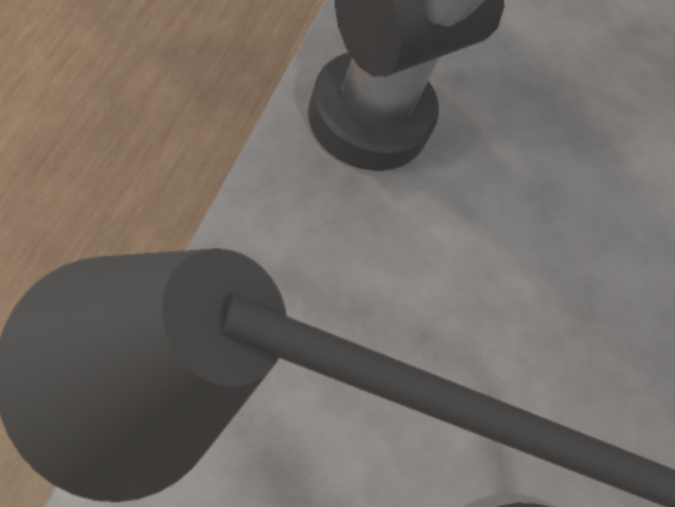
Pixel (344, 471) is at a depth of 55.3 cm.
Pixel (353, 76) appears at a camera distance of 61.7 cm.
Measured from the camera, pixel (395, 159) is 65.2 cm away.
